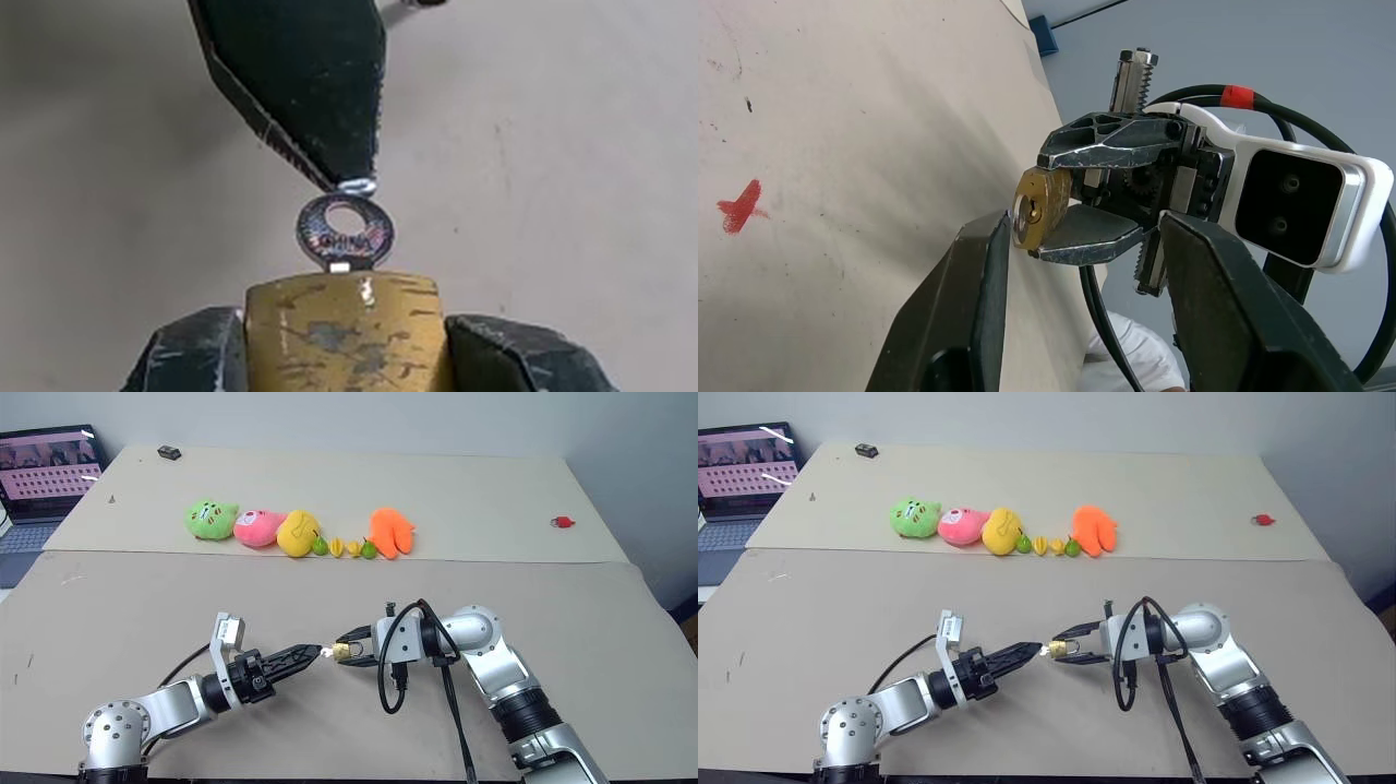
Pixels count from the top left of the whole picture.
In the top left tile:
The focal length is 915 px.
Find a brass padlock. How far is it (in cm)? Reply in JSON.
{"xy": [345, 344], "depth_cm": 10.1}
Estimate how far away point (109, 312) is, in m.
0.176
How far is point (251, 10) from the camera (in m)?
0.140
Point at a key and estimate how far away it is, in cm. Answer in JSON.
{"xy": [345, 237], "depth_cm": 12.6}
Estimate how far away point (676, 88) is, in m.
0.320
